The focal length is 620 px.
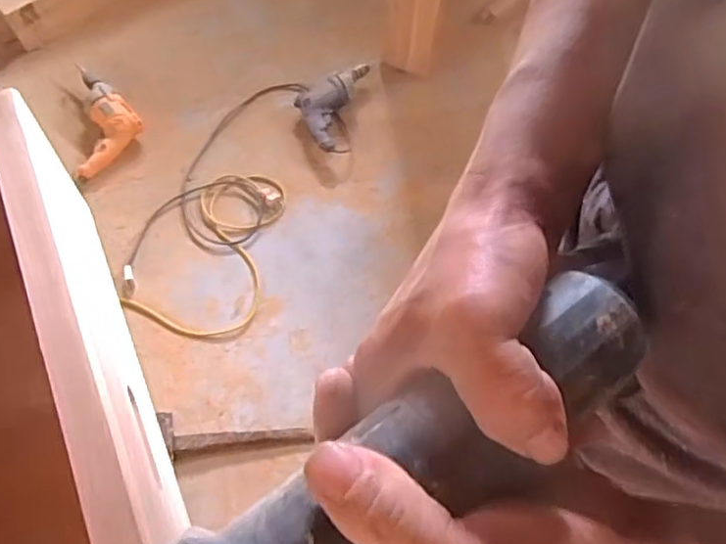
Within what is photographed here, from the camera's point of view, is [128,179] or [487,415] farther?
[128,179]

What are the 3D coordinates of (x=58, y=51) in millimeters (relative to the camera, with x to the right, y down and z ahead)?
(-825, -597, 1657)

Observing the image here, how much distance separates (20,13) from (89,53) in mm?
188

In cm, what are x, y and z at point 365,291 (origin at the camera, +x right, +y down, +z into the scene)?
(0.6, 4.4, 142.4)

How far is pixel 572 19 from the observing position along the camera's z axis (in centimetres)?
28.7

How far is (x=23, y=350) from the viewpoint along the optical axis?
0.496m

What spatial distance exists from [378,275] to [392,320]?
1.200 metres

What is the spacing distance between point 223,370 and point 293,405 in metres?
0.170

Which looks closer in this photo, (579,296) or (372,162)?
(579,296)

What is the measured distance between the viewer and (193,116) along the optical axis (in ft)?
5.335

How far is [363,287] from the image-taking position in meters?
1.429

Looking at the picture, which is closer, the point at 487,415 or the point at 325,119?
the point at 487,415

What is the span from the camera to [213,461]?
48.32 inches

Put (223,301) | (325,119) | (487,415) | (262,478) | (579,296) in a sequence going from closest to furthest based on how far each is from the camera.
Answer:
1. (487,415)
2. (579,296)
3. (262,478)
4. (223,301)
5. (325,119)

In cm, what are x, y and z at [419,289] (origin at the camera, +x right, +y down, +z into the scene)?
(2.2, 0.7, 24.0)

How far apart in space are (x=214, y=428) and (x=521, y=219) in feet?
3.670

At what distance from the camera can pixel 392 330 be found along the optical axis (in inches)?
9.58

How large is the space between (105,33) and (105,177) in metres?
0.526

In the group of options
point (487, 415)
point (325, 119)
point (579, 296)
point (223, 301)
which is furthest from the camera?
point (325, 119)

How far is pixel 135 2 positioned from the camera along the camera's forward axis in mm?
1755

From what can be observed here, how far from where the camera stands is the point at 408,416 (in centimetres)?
22.6

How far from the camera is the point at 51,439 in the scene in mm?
490

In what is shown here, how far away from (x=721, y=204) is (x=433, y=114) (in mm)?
1481
